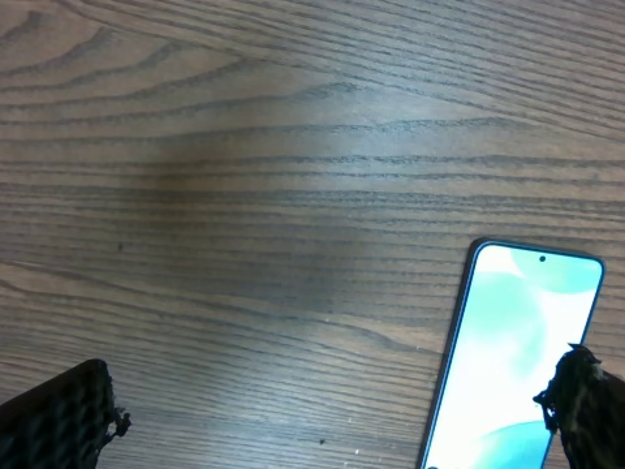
In terms of depth, which comes first from the camera: the spot at pixel 137,38 or the phone at 512,352? Answer in JSON. -> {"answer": "spot at pixel 137,38"}
